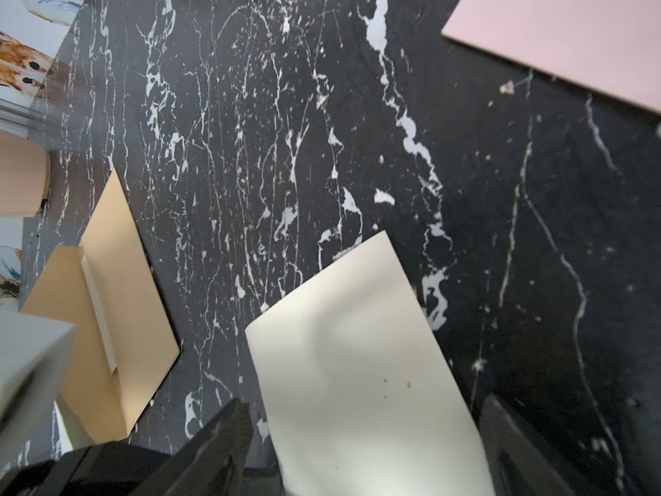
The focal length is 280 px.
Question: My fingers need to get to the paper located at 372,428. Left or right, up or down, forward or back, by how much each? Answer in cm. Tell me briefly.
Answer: 0.1 centimetres right, 2.8 centimetres down and 1.2 centimetres forward, gripper frame.

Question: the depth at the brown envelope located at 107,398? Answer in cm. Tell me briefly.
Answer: Maybe 23.9 centimetres.

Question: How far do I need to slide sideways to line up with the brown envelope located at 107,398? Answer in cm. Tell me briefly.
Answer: I'd say 22.5 centimetres left.

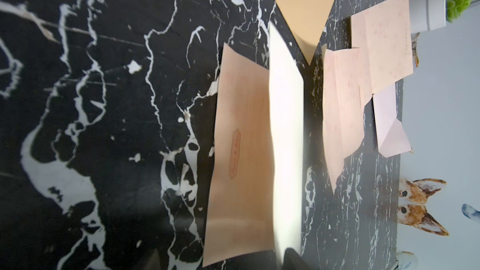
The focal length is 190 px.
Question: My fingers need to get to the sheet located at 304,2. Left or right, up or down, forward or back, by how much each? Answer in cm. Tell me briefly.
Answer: 8.6 centimetres right, 12.8 centimetres up and 17.8 centimetres forward, gripper frame.

